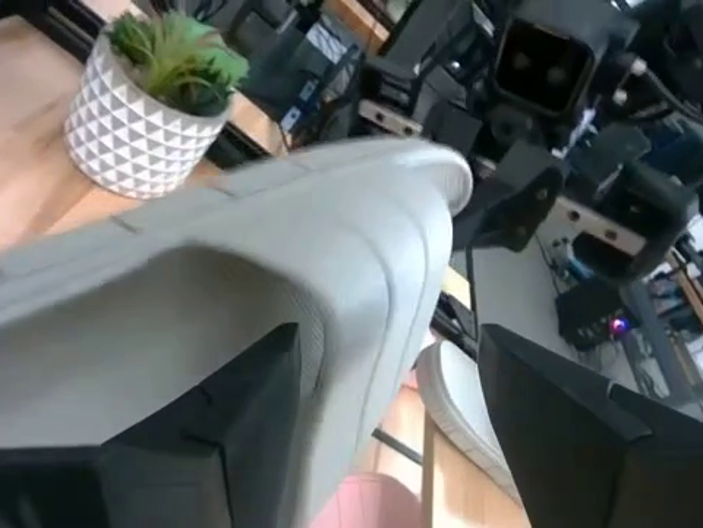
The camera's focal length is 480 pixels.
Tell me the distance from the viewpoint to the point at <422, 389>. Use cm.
About 38.4 cm
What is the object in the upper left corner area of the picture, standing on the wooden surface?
It is a green plant in a white and grey pot with a triangle pattern.
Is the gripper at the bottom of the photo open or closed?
It is open.
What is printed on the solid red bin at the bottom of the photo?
The bin at the bottom is pink, not red, and no print can be seen on it.
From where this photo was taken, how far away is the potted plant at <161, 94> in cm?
About 42.8 cm
